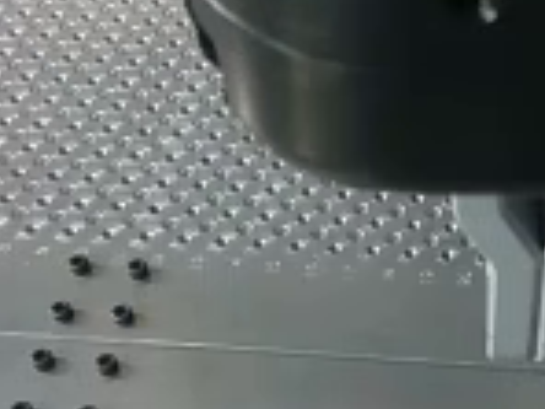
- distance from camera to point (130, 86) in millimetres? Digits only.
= 697
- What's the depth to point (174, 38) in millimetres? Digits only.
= 726
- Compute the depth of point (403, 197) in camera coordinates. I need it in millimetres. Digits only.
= 612
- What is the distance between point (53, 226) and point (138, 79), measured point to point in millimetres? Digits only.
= 123
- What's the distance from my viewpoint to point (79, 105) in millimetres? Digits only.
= 688
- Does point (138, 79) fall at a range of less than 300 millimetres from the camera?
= no
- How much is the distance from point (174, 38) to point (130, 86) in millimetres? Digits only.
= 50
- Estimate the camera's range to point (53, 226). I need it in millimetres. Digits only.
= 620
